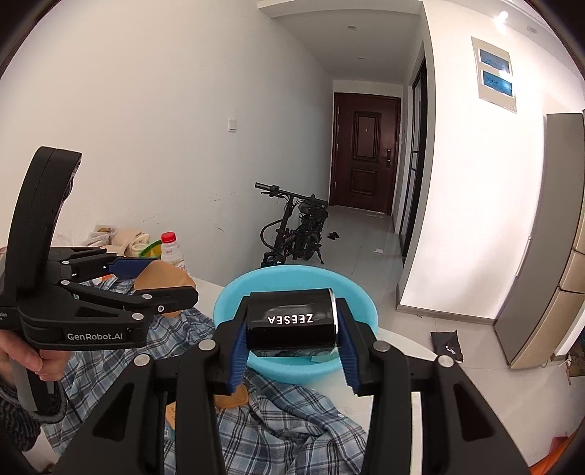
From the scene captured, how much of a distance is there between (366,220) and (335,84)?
2576 millimetres

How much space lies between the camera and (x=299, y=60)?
1.855m

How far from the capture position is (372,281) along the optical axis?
1963 millimetres

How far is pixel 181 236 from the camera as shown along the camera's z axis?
1098mm

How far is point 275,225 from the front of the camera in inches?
86.43

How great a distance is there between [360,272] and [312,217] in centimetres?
72.2

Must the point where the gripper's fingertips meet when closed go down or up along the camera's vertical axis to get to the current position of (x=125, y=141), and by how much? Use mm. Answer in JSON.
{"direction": "up", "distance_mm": 452}

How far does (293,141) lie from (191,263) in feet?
5.490

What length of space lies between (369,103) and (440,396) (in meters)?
4.259

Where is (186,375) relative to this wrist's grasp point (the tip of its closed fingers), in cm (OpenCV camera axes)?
(-3.5, 0.6, -7.2)

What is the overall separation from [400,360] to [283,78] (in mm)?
2267

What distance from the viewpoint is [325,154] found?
11.334ft

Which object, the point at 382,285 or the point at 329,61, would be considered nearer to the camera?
the point at 382,285

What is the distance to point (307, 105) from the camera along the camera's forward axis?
2349 millimetres

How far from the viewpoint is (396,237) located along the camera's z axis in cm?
295.6

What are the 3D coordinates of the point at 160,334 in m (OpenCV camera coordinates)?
(-0.296, 0.203, 0.417)

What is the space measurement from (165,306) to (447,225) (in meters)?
1.563

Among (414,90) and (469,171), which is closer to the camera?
(469,171)

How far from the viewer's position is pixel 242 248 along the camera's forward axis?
5.673 ft

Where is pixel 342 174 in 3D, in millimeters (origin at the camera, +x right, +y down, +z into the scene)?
(943, -1311, 3932)

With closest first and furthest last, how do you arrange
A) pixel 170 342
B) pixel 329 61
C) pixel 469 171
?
1. pixel 170 342
2. pixel 469 171
3. pixel 329 61

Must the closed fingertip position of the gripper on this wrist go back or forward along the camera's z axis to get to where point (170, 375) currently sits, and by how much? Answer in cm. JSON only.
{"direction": "back", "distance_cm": 6.8}

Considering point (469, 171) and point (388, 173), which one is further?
point (388, 173)

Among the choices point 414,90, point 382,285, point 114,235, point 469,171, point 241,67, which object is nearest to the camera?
point 114,235

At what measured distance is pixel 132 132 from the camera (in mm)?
664

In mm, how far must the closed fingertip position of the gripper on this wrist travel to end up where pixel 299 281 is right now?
402

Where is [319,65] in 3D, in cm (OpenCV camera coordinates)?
(40.9, -258.0, 245.6)
